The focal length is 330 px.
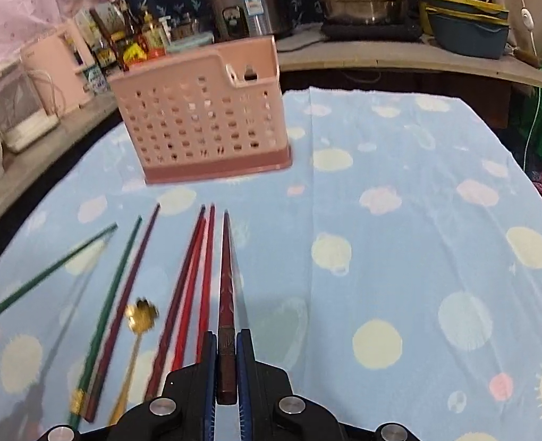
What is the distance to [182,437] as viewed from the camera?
2.35 inches

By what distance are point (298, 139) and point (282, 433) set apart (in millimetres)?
392

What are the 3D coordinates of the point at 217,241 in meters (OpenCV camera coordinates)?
(-0.048, 0.019, 0.296)

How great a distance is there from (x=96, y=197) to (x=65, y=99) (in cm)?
52.9

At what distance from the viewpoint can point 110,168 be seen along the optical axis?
1.497 ft

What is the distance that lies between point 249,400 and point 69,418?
0.664ft

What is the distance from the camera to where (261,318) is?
0.228 meters

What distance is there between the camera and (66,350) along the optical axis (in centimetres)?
22.5

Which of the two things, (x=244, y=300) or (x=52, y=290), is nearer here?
(x=244, y=300)

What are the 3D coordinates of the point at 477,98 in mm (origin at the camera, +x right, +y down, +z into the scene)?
(541, -328, 691)

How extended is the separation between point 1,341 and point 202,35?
100.7 cm

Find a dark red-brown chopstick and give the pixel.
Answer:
(226, 286)

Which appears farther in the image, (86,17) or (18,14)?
(86,17)

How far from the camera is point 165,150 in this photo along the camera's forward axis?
1.203 feet

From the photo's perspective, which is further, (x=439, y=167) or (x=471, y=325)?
(x=439, y=167)

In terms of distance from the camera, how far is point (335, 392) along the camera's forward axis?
17.8 cm

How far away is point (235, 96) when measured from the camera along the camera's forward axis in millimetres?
324

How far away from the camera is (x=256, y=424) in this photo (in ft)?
0.210
